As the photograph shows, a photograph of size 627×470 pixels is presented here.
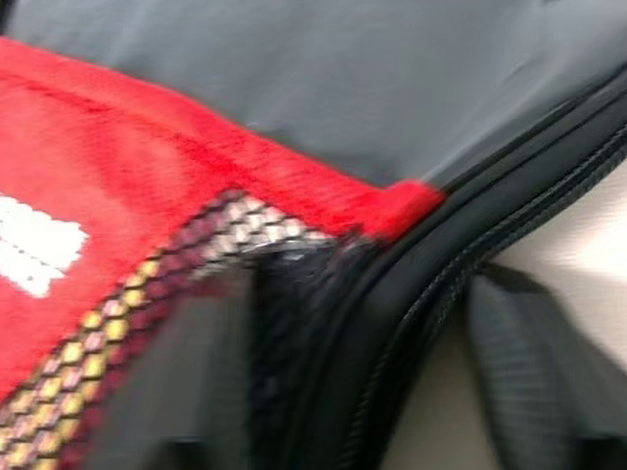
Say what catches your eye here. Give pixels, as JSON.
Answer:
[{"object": "mesh pocket", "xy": [62, 416]}]

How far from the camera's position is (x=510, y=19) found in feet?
0.34

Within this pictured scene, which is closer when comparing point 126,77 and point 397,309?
point 397,309

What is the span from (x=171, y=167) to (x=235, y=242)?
2.0 centimetres

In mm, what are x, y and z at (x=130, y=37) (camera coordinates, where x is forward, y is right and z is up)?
(124, -41, 45)

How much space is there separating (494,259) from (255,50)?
64mm

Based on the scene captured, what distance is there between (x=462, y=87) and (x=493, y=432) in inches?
2.29

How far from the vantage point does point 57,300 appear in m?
0.10

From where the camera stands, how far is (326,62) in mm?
111

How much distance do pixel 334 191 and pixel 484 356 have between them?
3.4 centimetres

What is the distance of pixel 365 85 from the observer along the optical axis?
0.349ft

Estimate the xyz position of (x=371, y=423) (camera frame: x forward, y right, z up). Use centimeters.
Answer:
(8.5, 0.9, -2.9)

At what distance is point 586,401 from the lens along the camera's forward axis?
6.5 centimetres

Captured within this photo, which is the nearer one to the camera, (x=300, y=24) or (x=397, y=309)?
(x=397, y=309)

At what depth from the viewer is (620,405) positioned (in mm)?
65

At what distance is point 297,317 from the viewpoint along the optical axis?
86 mm

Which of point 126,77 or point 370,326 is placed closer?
point 370,326

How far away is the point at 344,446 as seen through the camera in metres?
0.08
